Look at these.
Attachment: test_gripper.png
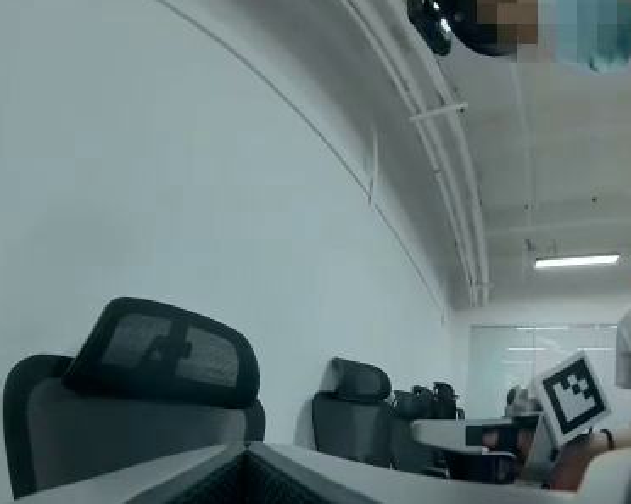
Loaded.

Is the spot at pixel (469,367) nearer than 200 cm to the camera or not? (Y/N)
N.
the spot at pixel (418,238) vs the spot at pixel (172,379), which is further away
spot at pixel (418,238)
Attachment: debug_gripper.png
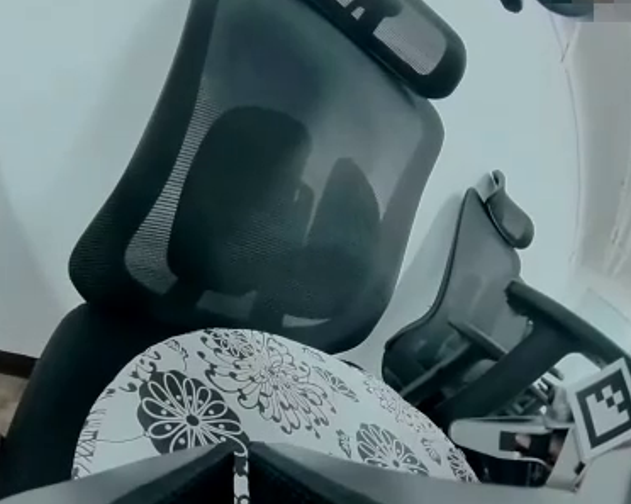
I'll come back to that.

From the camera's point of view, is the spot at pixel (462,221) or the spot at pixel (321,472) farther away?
spot at pixel (462,221)
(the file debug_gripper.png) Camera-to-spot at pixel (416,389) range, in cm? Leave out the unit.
59.0
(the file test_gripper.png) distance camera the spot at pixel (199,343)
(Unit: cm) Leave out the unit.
41.8
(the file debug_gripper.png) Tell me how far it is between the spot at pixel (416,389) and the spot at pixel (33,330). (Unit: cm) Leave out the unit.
89.8
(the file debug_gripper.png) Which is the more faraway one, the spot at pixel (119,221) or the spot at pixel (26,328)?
spot at pixel (26,328)
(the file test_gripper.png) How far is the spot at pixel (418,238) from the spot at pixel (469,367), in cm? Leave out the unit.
275.8
